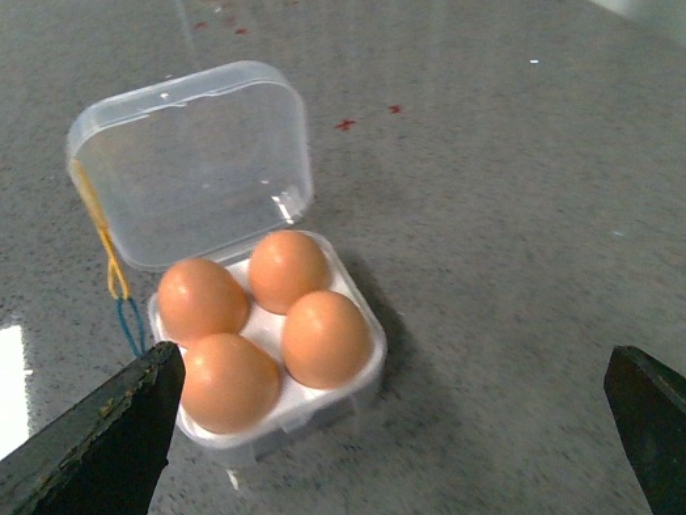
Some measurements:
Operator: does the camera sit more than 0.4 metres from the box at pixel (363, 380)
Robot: nope
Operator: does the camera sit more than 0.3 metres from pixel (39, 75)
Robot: yep
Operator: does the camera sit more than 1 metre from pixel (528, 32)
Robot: nope
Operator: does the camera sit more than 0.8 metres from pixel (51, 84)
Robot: nope
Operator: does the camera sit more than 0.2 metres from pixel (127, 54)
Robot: yep
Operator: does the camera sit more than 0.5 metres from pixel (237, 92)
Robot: nope
